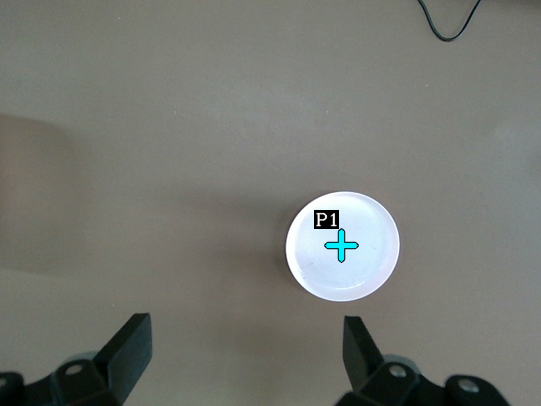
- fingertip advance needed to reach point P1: 37.6 centimetres
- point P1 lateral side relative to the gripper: right
